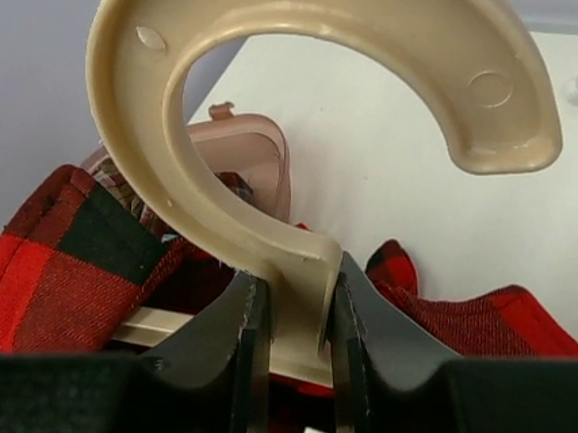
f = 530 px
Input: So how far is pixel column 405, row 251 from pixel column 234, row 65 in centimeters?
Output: 54.8
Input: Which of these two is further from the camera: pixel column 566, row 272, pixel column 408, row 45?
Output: pixel column 566, row 272
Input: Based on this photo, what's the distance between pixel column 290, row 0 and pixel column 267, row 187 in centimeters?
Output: 65.1
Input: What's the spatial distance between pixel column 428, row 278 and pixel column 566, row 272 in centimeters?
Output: 14.3
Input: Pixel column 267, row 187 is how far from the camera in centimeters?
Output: 72.8
